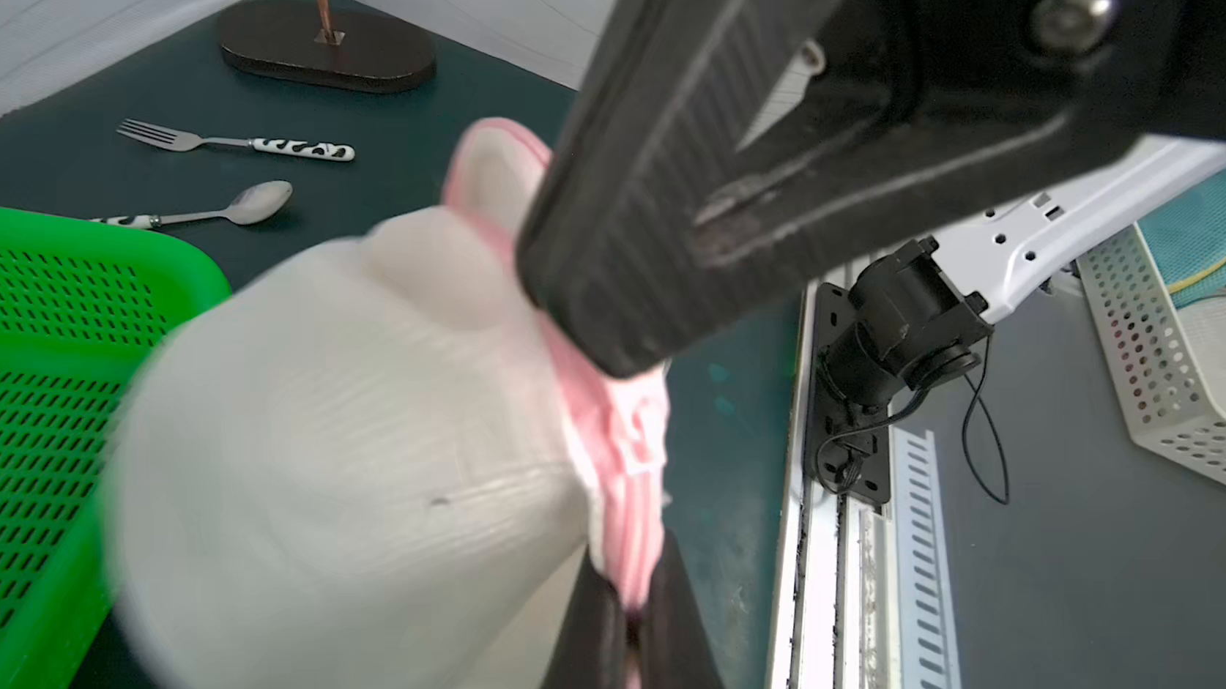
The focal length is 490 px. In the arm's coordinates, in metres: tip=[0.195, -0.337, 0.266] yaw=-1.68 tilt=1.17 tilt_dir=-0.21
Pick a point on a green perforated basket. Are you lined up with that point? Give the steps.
Green perforated basket: at (64, 296)
Going straight down, the gripper lands at: (634, 556)
Offset right in the picture ≈ -0.302 m
Offset up in the picture ≈ 0.157 m
Picture right, in the arm's axes = (cos(yaw), sin(yaw)) = (cos(-1.68), sin(-1.68)) = (-0.109, -0.994)
Picture up, in the arm's axes = (-sin(yaw), cos(yaw)) = (0.994, -0.109)
Move = offset right · picture right + offset up · picture up = -0.302 · (-0.109, -0.994) + 0.157 · (0.994, -0.109) = (0.189, 0.283) m
Target = tip + move = (0.195, -0.337) + (0.189, 0.283) = (0.384, -0.054) m
Distance to move = √(0.189² + 0.283²) = 0.340 m
Lined up (within 0.02 m)? 0.340 ≥ 0.02, so no
